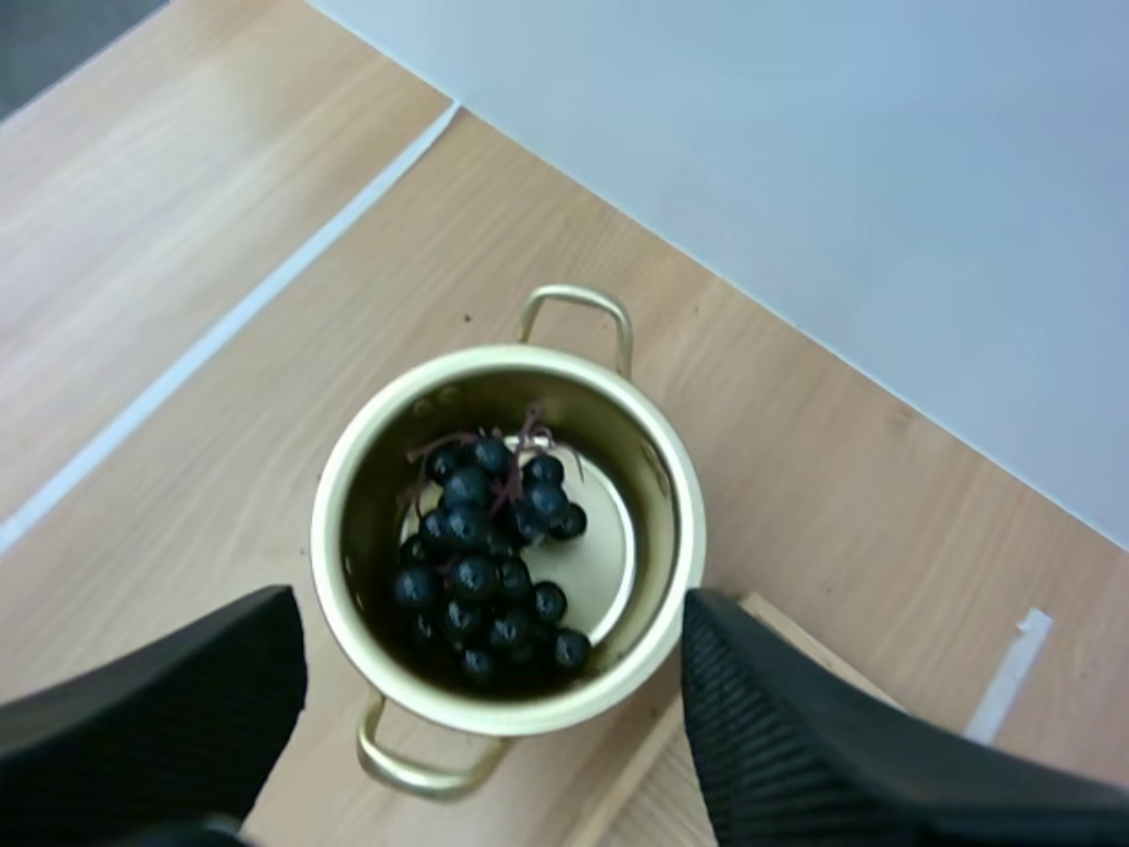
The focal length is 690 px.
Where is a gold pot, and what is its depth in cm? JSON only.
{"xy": [632, 569], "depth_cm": 34.0}
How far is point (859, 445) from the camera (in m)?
0.382
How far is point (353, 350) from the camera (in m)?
0.399
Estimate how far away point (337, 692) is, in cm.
33.5
